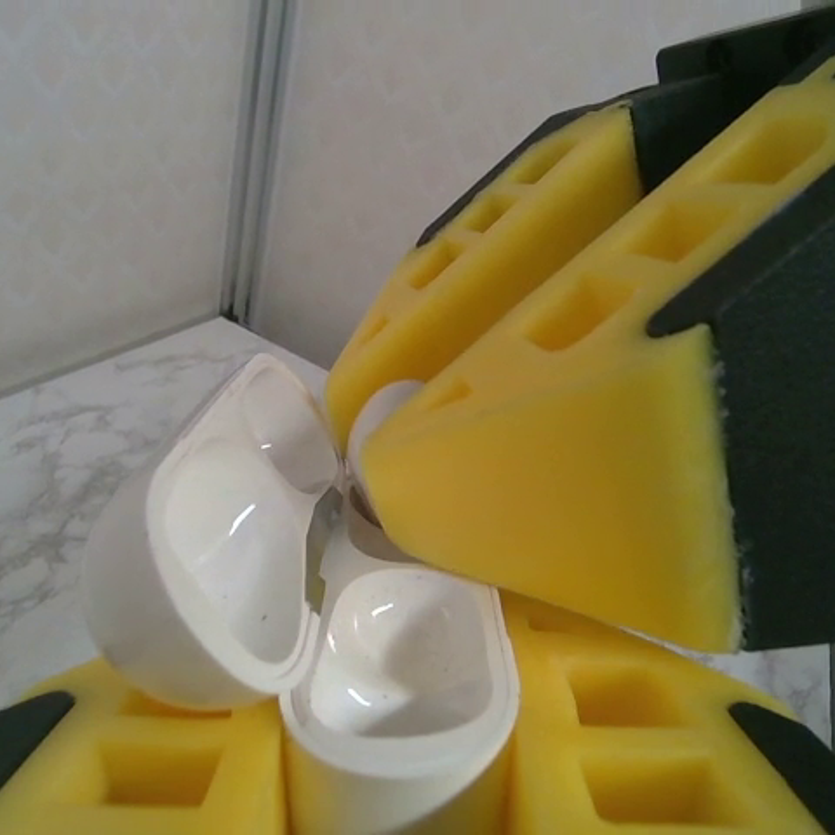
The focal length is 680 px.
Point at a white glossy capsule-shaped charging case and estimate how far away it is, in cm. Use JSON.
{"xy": [394, 679], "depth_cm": 6.3}
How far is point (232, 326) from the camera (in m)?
0.804
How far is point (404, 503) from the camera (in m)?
0.074
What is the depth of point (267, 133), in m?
0.751
